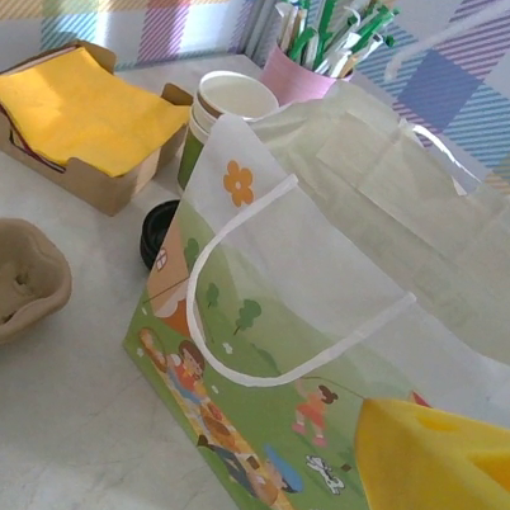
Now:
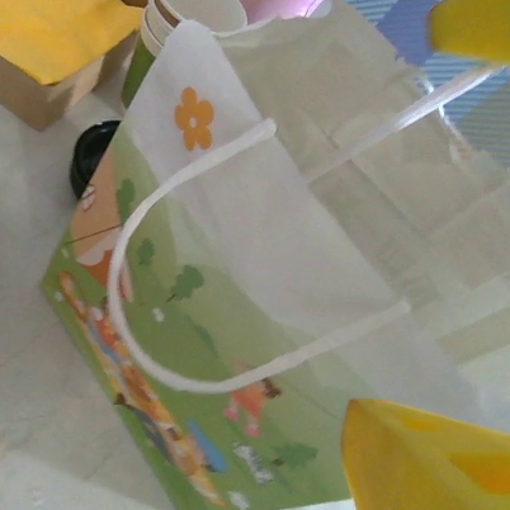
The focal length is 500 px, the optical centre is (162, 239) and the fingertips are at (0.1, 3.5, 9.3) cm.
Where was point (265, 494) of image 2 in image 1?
[341, 504]
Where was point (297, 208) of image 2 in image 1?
[321, 236]
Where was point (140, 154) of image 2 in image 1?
[200, 216]
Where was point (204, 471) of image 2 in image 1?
[285, 494]
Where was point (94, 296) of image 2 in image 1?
[172, 344]
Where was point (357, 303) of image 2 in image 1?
[376, 302]
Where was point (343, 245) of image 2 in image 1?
[358, 258]
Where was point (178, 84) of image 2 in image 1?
[224, 159]
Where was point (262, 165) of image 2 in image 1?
[291, 208]
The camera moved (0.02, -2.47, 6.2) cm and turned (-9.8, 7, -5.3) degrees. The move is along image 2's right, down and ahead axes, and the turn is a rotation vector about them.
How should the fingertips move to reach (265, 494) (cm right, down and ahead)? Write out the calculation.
Match in image 1: (341, 504)
Lens distortion: small
Corrected for the turn = (341, 504) rotated by (9.8, -7, 5.3) degrees = (246, 407)
Disparity in y = 407 - 494 = -87 px
Pixels from centre = 407 - 239 = 168 px
Depth = (focal length × move down - pixels from centre × move ahead) / disparity = (500 × (-2.47) - 168 × 6.2) / (-87) = (-1235 - 1041.6) / (-87) = -2276.6 / (-87) = 26.2 cm
Right of the camera ≈ 5.5 cm
Down from the camera ≈ 13.5 cm
Offset = (right, down, depth) - fingertips = (5.5, 13.5, 26.2) - (0.1, 3.5, 9.3) = (5.4, 10.0, 16.9) cm
Between the fingers? no
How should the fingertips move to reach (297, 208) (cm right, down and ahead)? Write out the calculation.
Match in image 1: (321, 236)
Lens distortion: small
Corrected for the turn = (321, 236) rotated by (9.8, -7, 5.3) degrees = (261, 163)
Disparity in y = 163 - 208 = -45 px
Pixels from centre = 163 - 239 = -76 px
Depth = (focal length × move down - pixels from centre × move ahead) / disparity = (500 × (-2.47) - (-76) × 6.2) / (-45) = (-1235 - (-471.2)) / (-45) = -763.8 / (-45) = 17.0 cm
Right of the camera = (x - centre x) × depth / focal length = (297 - 162) × 17.0 / 500 = 4.6 cm
Down from the camera = (y - centre y) × depth / focal length = (208 - 239) × 17.0 / 500 = -1.1 cm
Offset = (right, down, depth) - fingertips = (4.6, -1.1, 17.0) - (0.1, 3.5, 9.3) = (4.5, -4.6, 7.7) cm
Between the fingers? no
